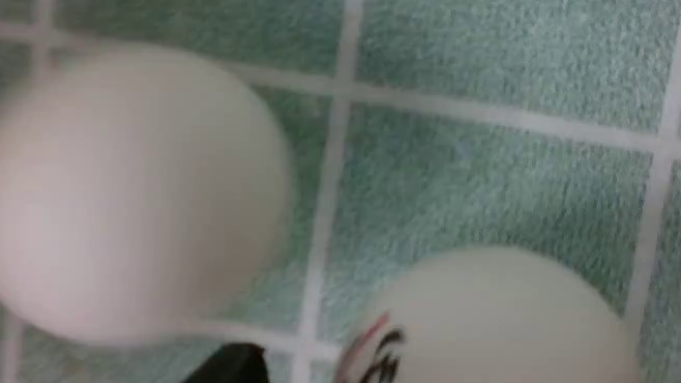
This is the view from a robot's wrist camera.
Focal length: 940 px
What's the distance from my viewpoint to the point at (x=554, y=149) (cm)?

13.3 cm.

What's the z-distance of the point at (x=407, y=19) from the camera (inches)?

5.4 in.

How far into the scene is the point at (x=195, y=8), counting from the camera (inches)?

5.7 in.

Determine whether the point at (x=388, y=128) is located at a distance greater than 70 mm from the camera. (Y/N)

Y.

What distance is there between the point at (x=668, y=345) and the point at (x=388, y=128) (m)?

0.052 m.

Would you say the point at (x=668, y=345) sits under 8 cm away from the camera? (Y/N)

N.

